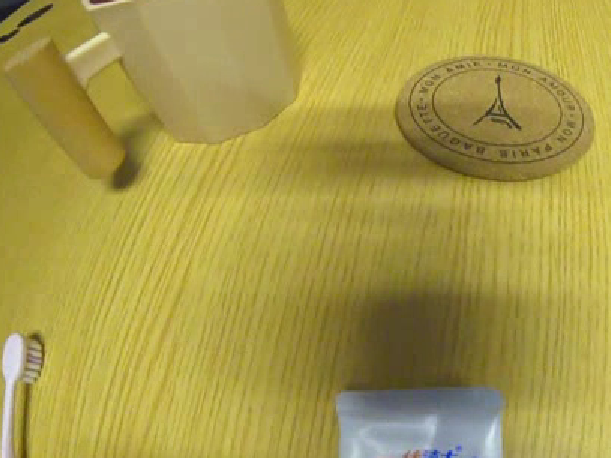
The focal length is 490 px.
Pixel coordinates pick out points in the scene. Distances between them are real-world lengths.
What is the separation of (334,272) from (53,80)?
0.140 metres

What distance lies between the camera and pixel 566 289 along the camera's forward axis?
14.6cm

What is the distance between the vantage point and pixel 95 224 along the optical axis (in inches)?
8.83

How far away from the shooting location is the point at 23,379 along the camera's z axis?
0.576 feet

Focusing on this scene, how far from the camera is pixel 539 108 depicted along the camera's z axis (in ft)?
0.646

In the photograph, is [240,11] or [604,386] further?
[240,11]

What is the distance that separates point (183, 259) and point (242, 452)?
9.1 centimetres

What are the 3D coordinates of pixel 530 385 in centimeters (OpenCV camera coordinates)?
(7.0, 5.4, 13.0)

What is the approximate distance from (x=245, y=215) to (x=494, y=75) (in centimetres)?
14.1

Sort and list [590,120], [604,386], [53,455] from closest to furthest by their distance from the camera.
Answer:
[604,386] → [53,455] → [590,120]

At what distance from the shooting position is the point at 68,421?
167 millimetres

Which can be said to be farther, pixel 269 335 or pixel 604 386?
pixel 269 335

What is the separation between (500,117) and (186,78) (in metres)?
0.136

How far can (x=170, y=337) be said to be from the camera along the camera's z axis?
0.575 ft

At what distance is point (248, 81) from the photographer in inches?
8.26

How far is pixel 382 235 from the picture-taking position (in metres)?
0.176

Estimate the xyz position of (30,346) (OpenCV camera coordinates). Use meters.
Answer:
(-0.125, 0.048, 0.183)
